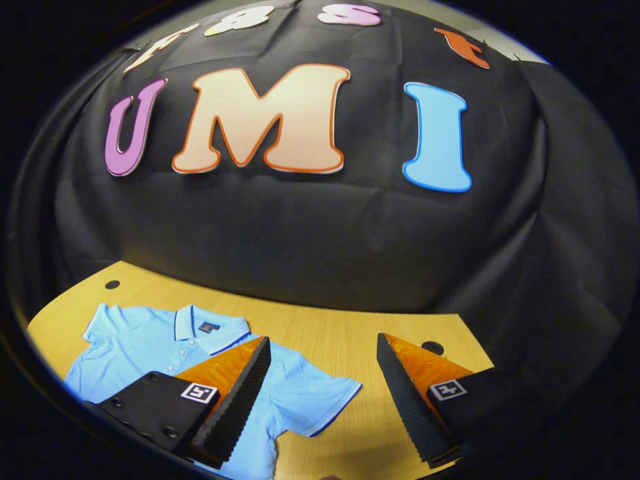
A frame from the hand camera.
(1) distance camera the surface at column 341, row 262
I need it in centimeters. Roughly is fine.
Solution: Approximately 44 cm.
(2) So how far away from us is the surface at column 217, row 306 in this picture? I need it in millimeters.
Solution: Approximately 437 mm.
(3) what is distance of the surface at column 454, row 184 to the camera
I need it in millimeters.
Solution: Approximately 379 mm.
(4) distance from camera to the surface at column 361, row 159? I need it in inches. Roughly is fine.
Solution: Approximately 15 in.
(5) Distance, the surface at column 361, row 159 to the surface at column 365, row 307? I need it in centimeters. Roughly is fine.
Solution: Approximately 38 cm.
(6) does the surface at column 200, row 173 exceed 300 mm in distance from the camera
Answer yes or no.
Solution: Yes.
